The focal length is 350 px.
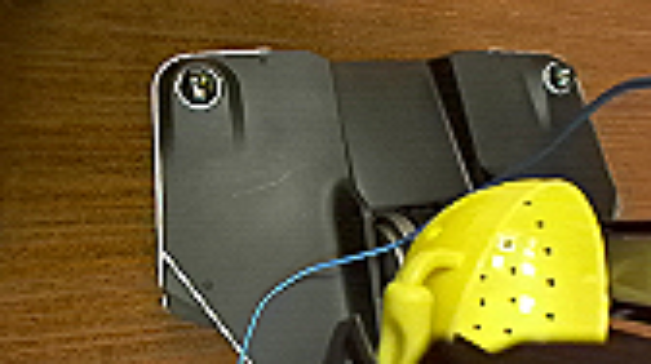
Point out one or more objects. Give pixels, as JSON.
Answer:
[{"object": "yellow-green perforated bowl", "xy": [517, 265]}]

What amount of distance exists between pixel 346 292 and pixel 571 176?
39.6 cm

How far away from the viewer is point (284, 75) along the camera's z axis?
0.463m

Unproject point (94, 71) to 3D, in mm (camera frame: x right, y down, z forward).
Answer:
(-387, -187, 590)

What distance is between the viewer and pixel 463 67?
53.1cm

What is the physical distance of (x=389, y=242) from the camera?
0.357 metres

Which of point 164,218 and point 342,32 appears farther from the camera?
point 342,32

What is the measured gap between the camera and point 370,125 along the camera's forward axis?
50.8cm

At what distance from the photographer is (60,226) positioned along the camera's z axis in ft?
1.809

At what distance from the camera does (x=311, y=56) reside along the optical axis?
0.477 metres

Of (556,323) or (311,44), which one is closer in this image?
(556,323)

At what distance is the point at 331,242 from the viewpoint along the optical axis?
411 millimetres

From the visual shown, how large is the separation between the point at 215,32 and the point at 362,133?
36.6 cm

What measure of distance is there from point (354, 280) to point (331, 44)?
44.4cm

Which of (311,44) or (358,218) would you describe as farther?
(311,44)

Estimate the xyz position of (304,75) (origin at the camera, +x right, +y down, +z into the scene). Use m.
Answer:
(-0.028, -0.143, 0.469)

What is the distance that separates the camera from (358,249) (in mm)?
392

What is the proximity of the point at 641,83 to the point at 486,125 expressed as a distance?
1.175 feet
